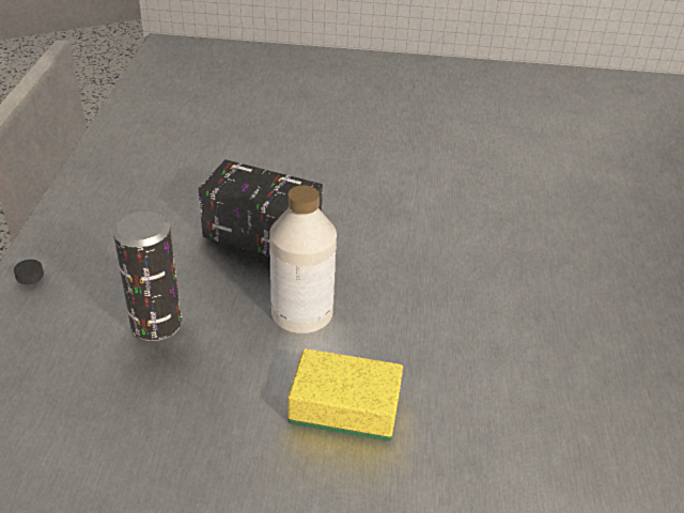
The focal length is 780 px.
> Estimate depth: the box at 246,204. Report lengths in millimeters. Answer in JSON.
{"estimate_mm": 889}
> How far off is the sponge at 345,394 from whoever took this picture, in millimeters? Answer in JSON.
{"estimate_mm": 718}
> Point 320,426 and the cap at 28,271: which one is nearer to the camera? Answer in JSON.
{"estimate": "point 320,426"}
